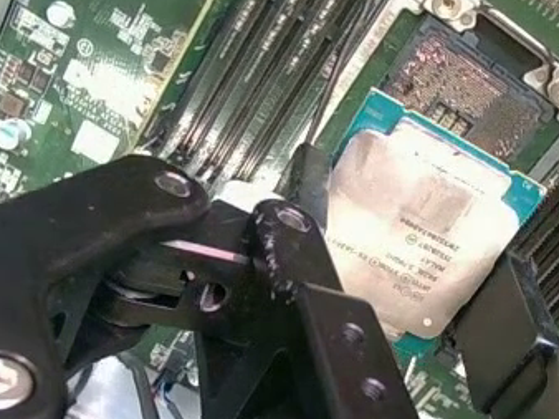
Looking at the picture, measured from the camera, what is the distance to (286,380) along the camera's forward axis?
0.091 m

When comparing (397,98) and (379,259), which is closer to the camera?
(379,259)

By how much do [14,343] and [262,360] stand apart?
0.037 m

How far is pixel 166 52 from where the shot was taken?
0.727 feet

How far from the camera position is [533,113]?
20.7cm

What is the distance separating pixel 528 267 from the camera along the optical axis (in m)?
0.144

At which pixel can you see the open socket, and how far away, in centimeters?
(475, 86), 20.7 centimeters

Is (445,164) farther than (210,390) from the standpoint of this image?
Yes

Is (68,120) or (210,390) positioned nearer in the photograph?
(210,390)

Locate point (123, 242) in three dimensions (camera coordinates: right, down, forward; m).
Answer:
(-0.022, 0.005, 0.095)

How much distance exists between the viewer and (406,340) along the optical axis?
0.158m

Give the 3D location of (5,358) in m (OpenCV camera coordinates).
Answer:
(-0.027, 0.015, 0.067)

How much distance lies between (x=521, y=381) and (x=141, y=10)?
0.535ft

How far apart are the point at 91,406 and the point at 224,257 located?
0.222 meters

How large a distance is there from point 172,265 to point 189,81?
12.4cm

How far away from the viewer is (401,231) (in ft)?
0.474

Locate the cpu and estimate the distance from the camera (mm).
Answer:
(440, 229), 144 mm

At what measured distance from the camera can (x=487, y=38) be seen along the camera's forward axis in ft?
0.663

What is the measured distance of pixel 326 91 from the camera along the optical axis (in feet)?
0.710
